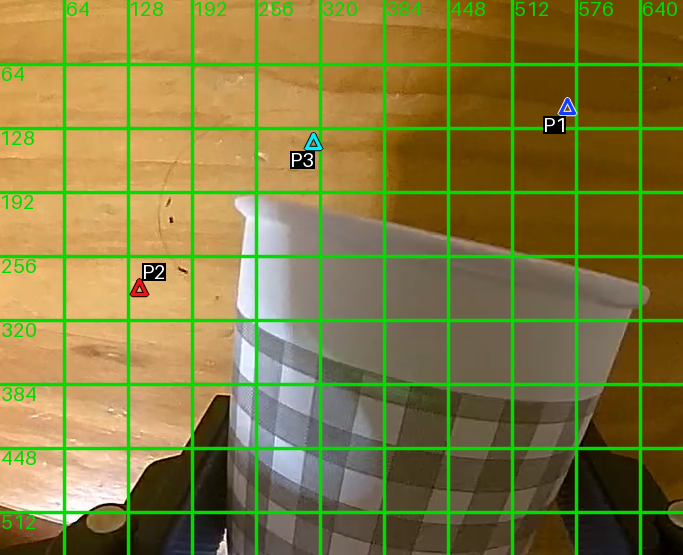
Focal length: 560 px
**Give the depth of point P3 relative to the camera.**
approx. 15.3 centimeters

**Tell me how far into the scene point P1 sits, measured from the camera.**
approx. 15.4 centimeters

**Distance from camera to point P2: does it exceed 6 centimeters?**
yes

